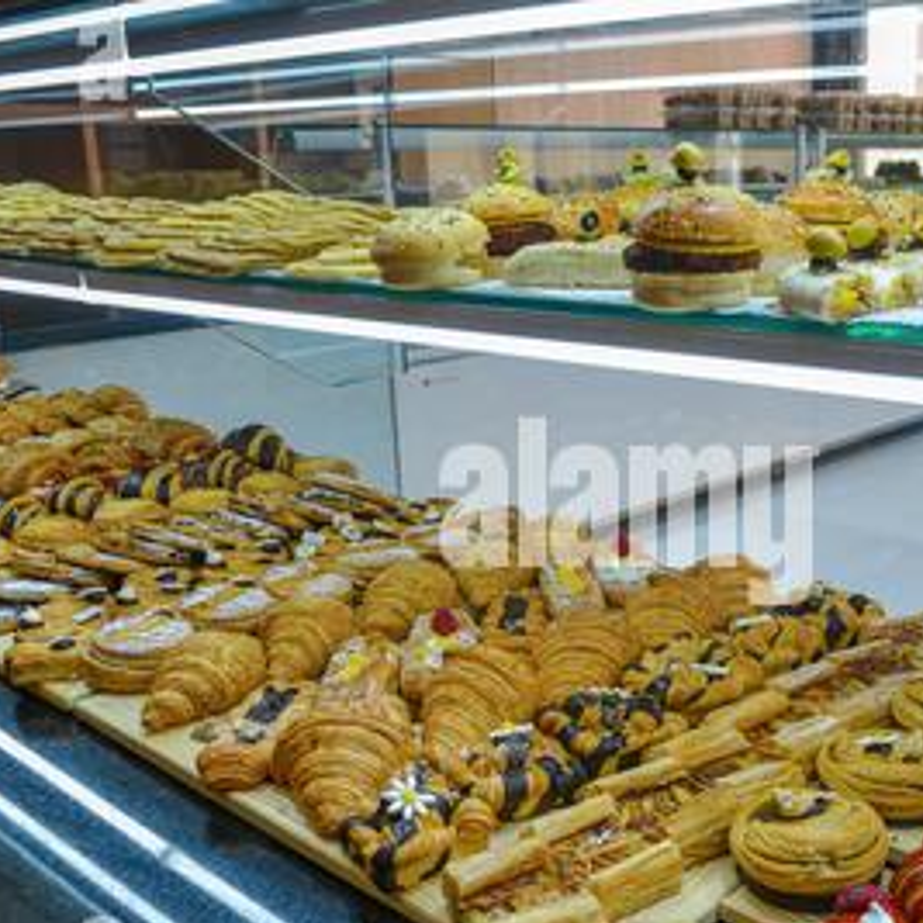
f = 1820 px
* **lens-to-glazed bread ring at (807, 845) distance (m):** 1.20
* **real distance the mini croissant at (205, 679) to the glazed bread ring at (807, 845) (m):** 0.55
* **the mini croissant at (205, 679) width estimate (m):** 0.06
* **the glazed bread ring at (807, 845) size along longest axis (m):** 0.11
